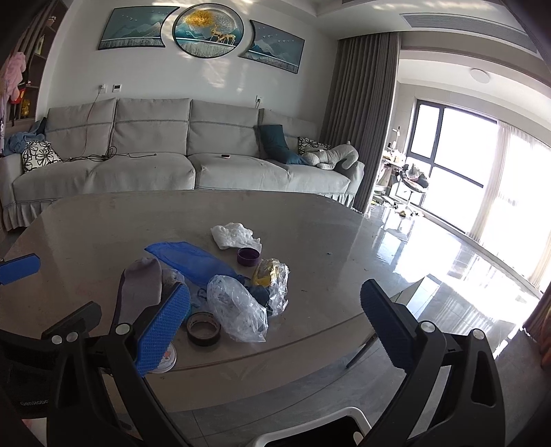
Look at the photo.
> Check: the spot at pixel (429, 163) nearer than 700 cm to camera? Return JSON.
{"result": true}
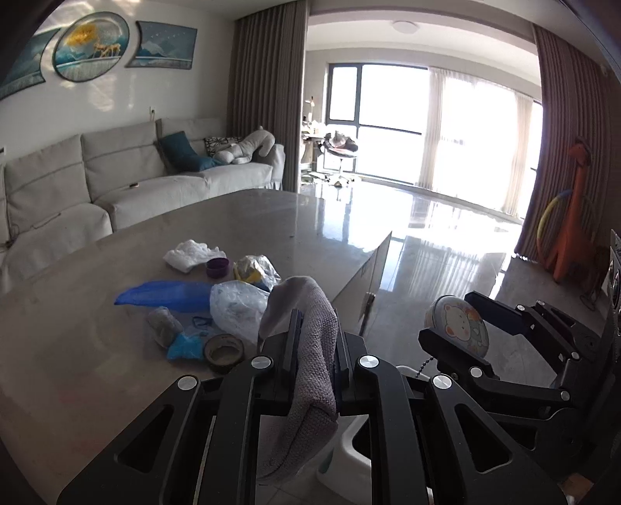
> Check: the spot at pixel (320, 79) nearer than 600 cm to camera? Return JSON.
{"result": true}
